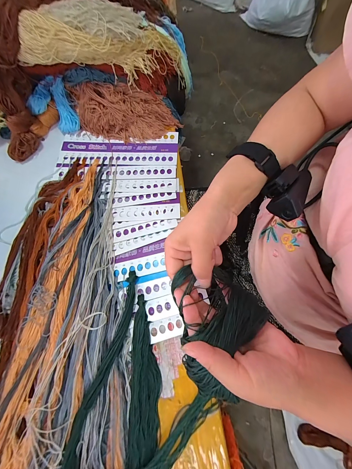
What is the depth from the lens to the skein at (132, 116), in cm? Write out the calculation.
Edges: (78, 116), (179, 121)
Actual span across the view ≈ 20.3 cm
Span in pixels = sqrt((179 - 78)^2 + (121 - 116)^2) = 101 px
Focal length ≈ 200 px
Distance from the camera = focal length * actual span / span in pixels = 200 * 20.3 / 101 = 40.2 cm
